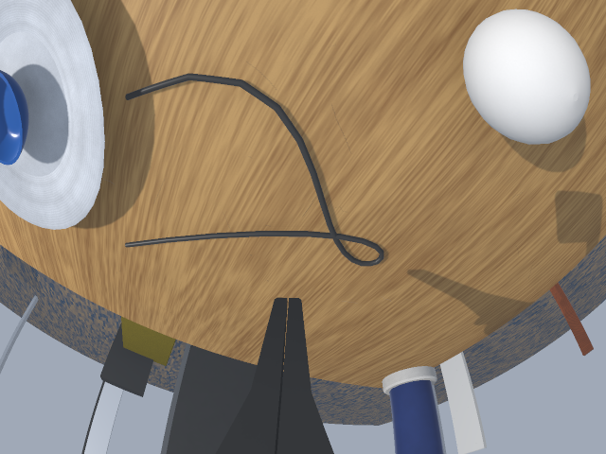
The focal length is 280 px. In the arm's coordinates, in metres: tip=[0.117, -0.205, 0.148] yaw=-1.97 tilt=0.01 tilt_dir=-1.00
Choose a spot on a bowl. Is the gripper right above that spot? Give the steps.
Bowl: at (11, 124)
Going straight down, the gripper lands at: (293, 219)
Offset right in the image ≈ -0.224 m
Offset up in the image ≈ 0.103 m
Image right, in the arm's axes = (cos(yaw), sin(yaw)) = (cos(-1.97), sin(-1.97)) = (-0.389, -0.921)
Image up, in the arm's axes = (-sin(yaw), cos(yaw)) = (0.921, -0.389)
Move = offset right * image right + offset up * image up = -0.224 * (-0.389, -0.921) + 0.103 * (0.921, -0.389) = (0.182, 0.166) m
Target = tip + move = (0.117, -0.205) + (0.182, 0.166) = (0.299, -0.039) m
Distance to move = sqrt(0.182^2 + 0.166^2) = 0.246 m
Lined up (within 0.02 m)? 0.246 >= 0.02, so no
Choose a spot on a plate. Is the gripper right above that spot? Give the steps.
Plate: at (56, 113)
Going straight down, the gripper lands at: (293, 219)
Offset right in the image ≈ -0.164 m
Offset up in the image ≈ 0.096 m
Image right, in the arm's axes = (cos(yaw), sin(yaw)) = (cos(-1.97), sin(-1.97)) = (-0.389, -0.921)
Image up, in the arm's axes = (-sin(yaw), cos(yaw)) = (0.921, -0.389)
Move = offset right * image right + offset up * image up = -0.164 * (-0.389, -0.921) + 0.096 * (0.921, -0.389) = (0.152, 0.114) m
Target = tip + move = (0.117, -0.205) + (0.152, 0.114) = (0.269, -0.091) m
Distance to move = sqrt(0.152^2 + 0.114^2) = 0.190 m
Lined up (within 0.02 m)? 0.190 >= 0.02, so no
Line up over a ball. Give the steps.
Ball: at (526, 77)
Going straight down, the gripper lands at: (293, 219)
Offset right in the image ≈ 0.091 m
Offset up in the image ≈ 0.113 m
Image right, in the arm's axes = (cos(yaw), sin(yaw)) = (cos(-1.97), sin(-1.97)) = (-0.389, -0.921)
Image up, in the arm's axes = (-sin(yaw), cos(yaw)) = (0.921, -0.389)
Move = offset right * image right + offset up * image up = 0.091 * (-0.389, -0.921) + 0.113 * (0.921, -0.389) = (0.069, -0.128) m
Target = tip + move = (0.117, -0.205) + (0.069, -0.128) = (0.186, -0.333) m
Distance to move = sqrt(0.069^2 + (-0.128)^2) = 0.145 m
Lined up to begin with (within 0.02 m)? 0.145 >= 0.02, so no
